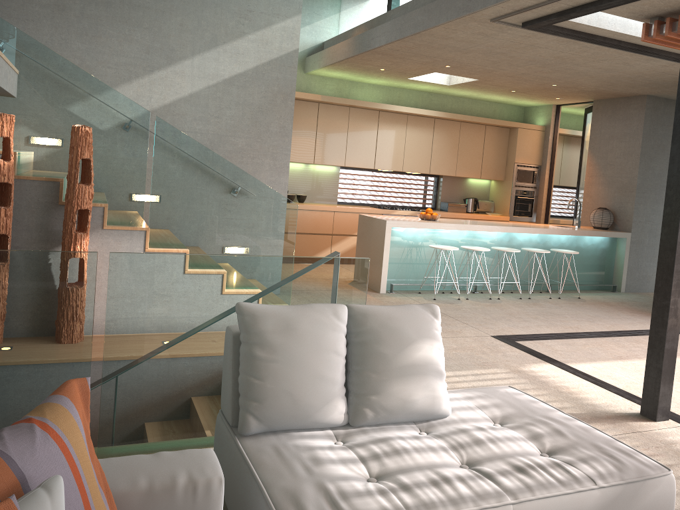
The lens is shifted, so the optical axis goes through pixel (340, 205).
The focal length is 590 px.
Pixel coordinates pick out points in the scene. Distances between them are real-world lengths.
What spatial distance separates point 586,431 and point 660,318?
5.38 ft

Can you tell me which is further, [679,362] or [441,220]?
[441,220]

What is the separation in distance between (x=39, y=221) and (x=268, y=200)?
1801mm

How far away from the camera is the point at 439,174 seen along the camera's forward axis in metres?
10.0

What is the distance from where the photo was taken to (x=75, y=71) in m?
4.48

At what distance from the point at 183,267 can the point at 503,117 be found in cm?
913

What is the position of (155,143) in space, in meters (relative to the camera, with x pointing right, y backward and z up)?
(-1.49, -4.75, 0.50)

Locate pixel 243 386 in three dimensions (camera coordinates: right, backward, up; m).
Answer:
(-0.37, -2.26, -0.70)

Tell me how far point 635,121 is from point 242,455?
27.8 feet

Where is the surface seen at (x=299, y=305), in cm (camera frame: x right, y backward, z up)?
(-17, -243, -41)

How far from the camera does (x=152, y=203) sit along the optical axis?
4782 millimetres

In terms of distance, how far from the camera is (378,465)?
2112mm

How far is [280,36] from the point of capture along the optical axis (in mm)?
6430

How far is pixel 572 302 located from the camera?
765 centimetres

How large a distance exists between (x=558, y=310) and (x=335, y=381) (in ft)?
17.7

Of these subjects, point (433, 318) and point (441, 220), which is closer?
point (433, 318)

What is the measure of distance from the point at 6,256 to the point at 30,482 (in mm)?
1578

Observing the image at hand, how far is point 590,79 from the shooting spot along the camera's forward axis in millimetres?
7837

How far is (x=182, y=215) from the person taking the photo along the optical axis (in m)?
4.88

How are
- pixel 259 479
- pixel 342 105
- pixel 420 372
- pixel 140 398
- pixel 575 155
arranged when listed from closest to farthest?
pixel 259 479, pixel 420 372, pixel 140 398, pixel 342 105, pixel 575 155

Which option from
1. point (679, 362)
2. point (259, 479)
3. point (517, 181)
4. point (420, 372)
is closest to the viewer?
point (259, 479)

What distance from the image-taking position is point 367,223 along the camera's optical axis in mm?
7605

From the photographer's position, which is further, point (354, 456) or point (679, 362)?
point (679, 362)
